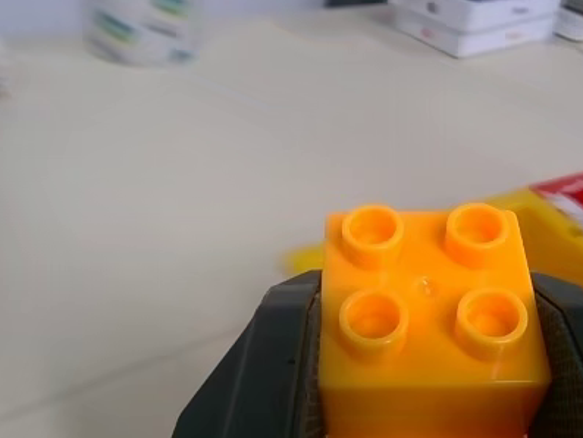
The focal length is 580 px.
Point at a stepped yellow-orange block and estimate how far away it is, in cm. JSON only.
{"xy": [431, 352], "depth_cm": 8.0}
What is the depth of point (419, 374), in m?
0.078
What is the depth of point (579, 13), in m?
0.657
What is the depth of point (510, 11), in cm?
59.3
